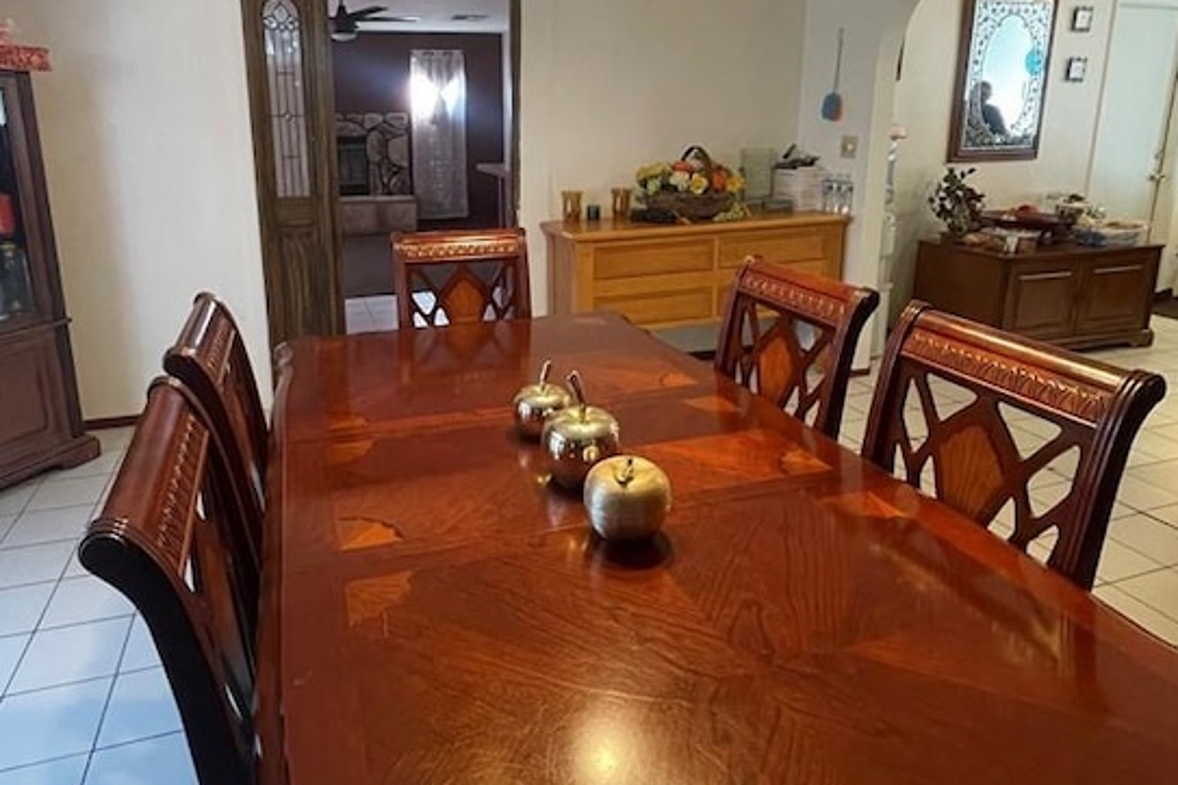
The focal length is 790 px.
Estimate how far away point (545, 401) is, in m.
1.536
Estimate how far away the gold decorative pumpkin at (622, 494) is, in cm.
114.8
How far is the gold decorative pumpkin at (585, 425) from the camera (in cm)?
133.1
